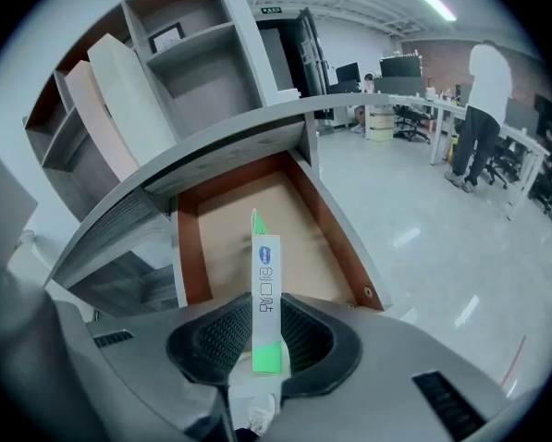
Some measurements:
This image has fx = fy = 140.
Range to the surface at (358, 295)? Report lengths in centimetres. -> 14.2
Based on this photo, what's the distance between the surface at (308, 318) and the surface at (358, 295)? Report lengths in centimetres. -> 11.1
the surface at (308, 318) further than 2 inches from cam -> Yes
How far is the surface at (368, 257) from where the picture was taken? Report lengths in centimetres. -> 11.9
